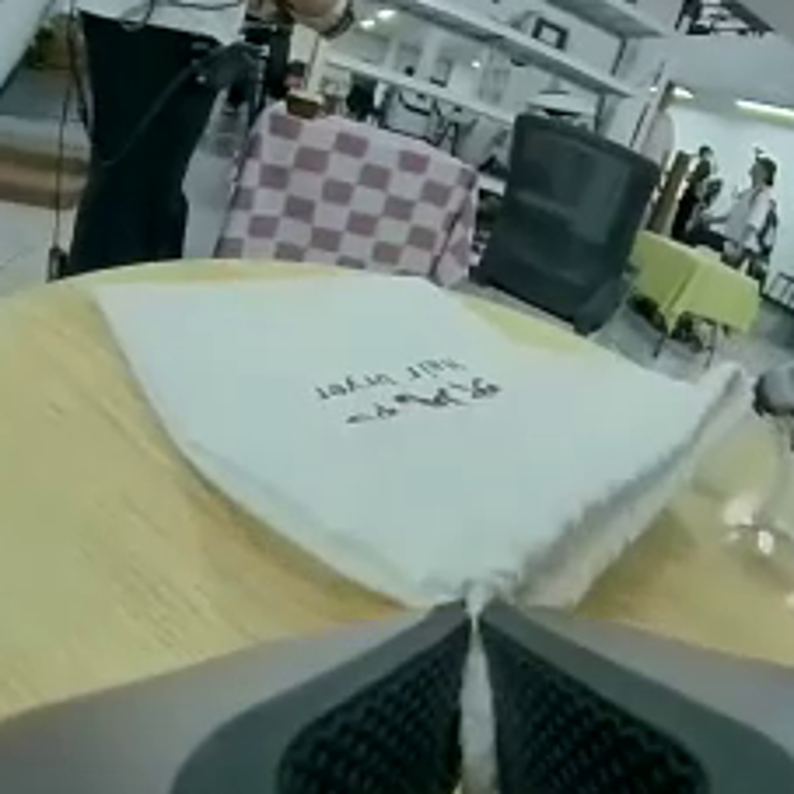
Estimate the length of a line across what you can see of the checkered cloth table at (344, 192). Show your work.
Actual size: about 67.7 cm
Edges: (236, 179), (476, 209)
Apparent size = sqrt((476 - 236)^2 + (209 - 179)^2) = 242 px
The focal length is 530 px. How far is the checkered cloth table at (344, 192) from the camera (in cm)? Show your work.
Distance from the camera = focal length * actual size / apparent size = 530 * 67.7 / 242 = 148.3 cm
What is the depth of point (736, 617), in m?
0.223
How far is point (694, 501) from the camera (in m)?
0.304
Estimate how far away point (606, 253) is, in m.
1.728
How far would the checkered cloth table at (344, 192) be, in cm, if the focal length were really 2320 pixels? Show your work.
Distance from the camera = focal length * actual size / apparent size = 2320 * 67.7 / 242 = 649.0 cm
